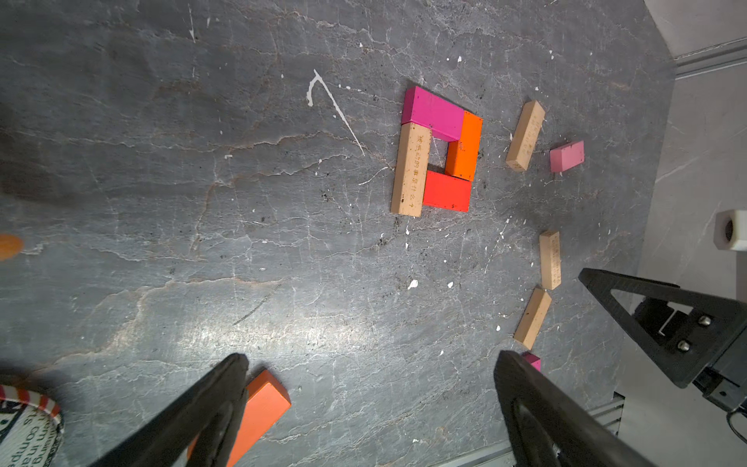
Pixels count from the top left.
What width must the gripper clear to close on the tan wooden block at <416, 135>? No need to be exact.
approx. 28 millimetres

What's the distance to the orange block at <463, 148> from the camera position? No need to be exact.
approx. 257 millimetres

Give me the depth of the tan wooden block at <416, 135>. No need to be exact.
approx. 228 millimetres

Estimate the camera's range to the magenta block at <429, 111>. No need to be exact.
approx. 232 millimetres

